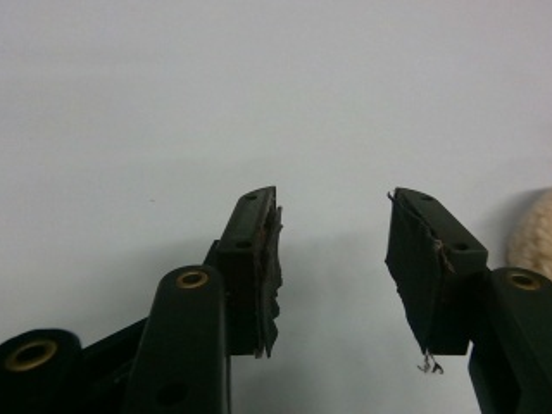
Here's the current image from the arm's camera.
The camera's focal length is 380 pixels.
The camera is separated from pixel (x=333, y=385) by 4.8 in.
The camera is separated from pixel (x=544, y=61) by 10.8 in.
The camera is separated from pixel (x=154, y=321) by 2.4 in.
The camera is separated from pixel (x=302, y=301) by 5.5 in.
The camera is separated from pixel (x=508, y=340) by 2.3 in.
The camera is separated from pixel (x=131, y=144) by 6.8 in.
